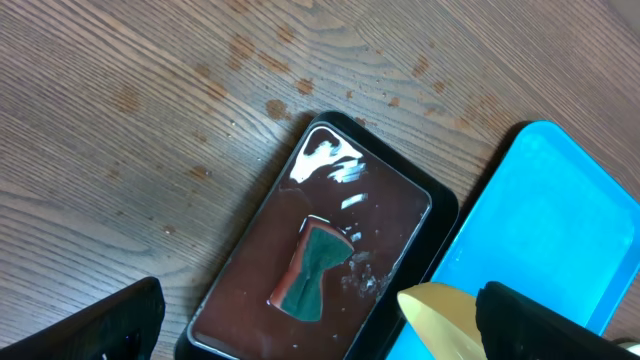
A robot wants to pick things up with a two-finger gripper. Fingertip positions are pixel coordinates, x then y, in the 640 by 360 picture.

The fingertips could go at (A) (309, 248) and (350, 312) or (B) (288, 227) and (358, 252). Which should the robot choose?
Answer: B

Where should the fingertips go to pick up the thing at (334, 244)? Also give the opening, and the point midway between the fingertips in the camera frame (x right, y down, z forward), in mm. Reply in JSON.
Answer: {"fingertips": [[287, 233], [331, 299]], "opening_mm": 88, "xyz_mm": [-12, 90, 336]}

